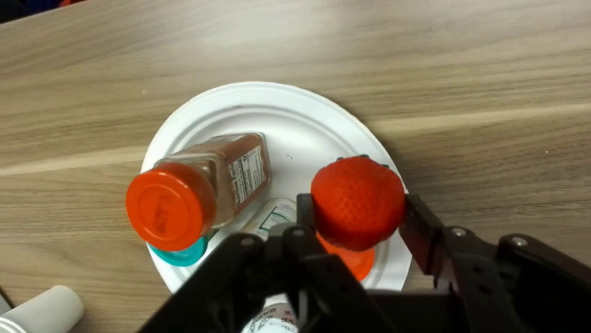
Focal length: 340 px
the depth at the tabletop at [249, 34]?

It's 24.0 centimetres away.

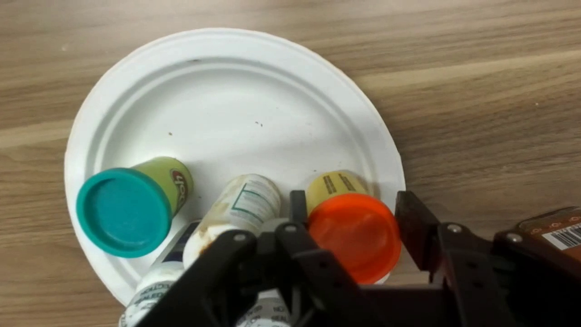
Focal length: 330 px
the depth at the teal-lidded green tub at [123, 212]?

It's 18.2 centimetres away.

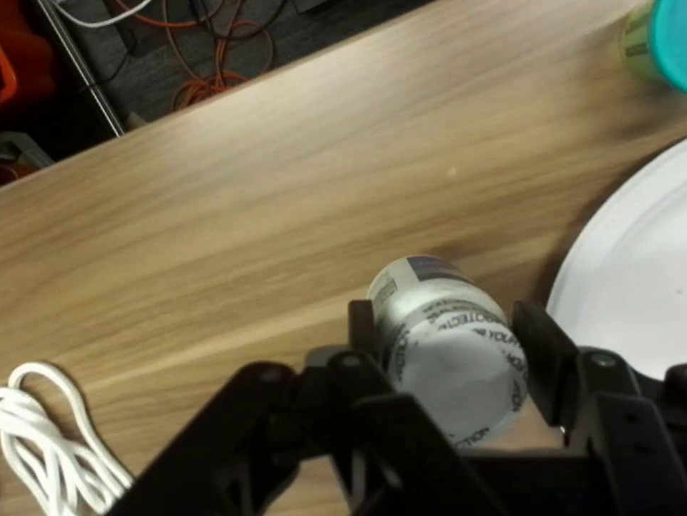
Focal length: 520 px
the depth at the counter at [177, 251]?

It's 28.9 centimetres away.

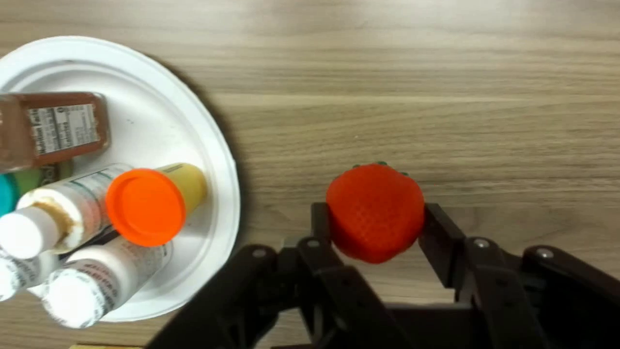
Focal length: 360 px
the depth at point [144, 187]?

It's 22.4 centimetres away.

